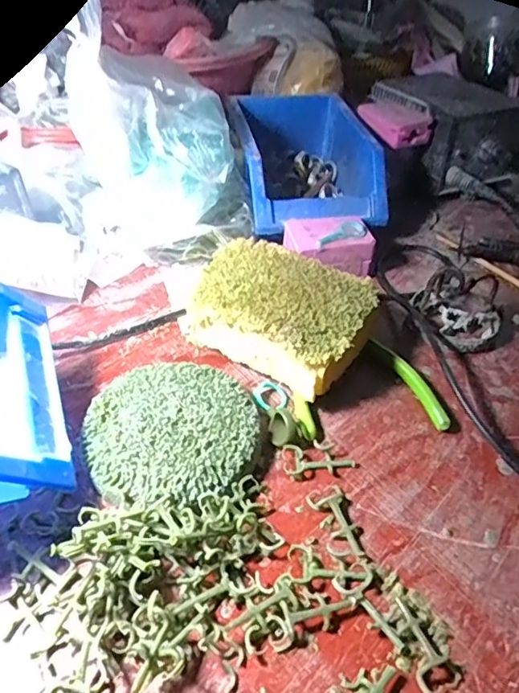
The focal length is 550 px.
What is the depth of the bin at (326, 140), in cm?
54.6
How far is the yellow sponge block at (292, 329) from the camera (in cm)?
39.9
